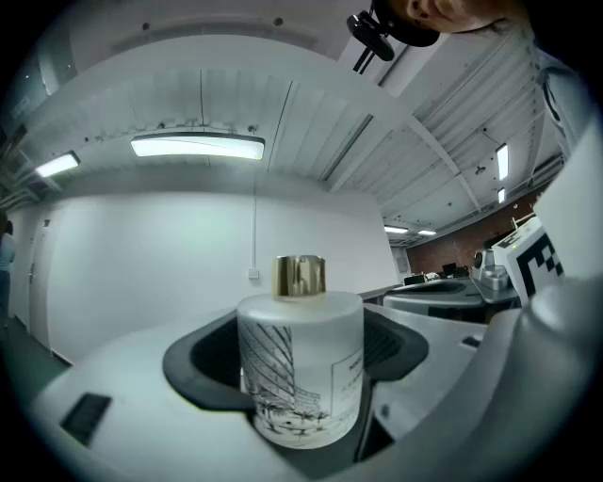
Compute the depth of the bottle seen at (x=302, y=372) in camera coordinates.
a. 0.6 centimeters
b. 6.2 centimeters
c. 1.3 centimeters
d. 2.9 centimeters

b

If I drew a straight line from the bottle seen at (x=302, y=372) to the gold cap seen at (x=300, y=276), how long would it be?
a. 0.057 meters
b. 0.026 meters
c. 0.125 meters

a

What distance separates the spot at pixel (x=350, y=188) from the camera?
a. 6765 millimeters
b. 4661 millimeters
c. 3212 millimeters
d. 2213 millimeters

d

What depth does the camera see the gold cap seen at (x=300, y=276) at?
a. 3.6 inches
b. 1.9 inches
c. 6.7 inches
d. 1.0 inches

a

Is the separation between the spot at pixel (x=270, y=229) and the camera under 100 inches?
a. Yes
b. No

a

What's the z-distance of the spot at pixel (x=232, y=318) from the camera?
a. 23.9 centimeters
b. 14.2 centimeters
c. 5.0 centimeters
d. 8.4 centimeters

d

